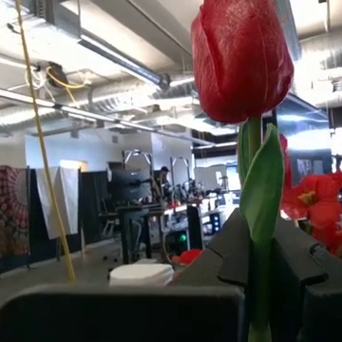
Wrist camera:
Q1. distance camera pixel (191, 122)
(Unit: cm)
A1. The camera is 535.6 cm from pixel (191, 122).

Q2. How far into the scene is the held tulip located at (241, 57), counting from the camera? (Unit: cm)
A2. Estimated at 8.7 cm.

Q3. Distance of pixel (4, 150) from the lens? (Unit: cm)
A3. The depth is 569.8 cm.

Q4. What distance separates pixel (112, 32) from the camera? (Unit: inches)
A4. The depth is 146.8 in.

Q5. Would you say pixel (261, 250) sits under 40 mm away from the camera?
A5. Nope

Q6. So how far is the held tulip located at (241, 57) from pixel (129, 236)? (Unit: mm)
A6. It comes to 3984 mm.

